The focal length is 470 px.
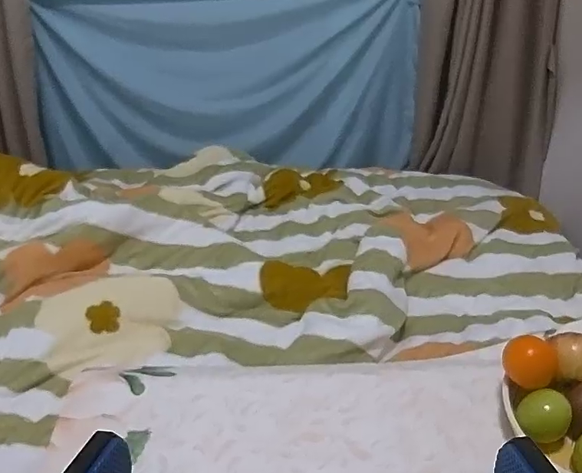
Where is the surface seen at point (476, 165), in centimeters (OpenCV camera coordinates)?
(64.5, -26.7, 157.1)

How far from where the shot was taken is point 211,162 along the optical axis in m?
1.37

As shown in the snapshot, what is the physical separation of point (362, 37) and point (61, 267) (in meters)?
1.17

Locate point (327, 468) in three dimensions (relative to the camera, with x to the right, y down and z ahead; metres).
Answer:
(0.031, 0.200, 0.375)

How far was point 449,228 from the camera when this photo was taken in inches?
41.98

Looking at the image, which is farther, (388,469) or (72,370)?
(72,370)

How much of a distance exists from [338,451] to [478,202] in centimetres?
99.7

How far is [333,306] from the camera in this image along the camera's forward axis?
78.5 centimetres

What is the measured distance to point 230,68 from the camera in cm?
151.6

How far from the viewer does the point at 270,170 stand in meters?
1.38

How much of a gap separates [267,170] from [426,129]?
560 mm

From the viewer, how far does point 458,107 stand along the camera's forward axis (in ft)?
4.66

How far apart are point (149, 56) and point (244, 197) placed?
0.67m

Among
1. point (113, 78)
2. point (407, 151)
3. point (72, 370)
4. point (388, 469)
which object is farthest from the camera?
point (407, 151)

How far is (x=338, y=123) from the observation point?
5.332 ft

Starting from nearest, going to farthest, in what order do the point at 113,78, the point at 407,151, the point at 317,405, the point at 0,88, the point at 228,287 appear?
the point at 317,405
the point at 228,287
the point at 0,88
the point at 113,78
the point at 407,151

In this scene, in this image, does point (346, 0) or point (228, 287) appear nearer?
point (228, 287)

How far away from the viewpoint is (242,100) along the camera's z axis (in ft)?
5.14

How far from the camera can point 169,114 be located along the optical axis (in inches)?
61.62

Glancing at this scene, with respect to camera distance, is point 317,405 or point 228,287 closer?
point 317,405

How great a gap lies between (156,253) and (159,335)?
0.785 ft

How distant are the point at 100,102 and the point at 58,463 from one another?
1.42 metres

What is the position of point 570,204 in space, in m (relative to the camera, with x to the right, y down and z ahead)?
(0.844, -0.125, 1.263)
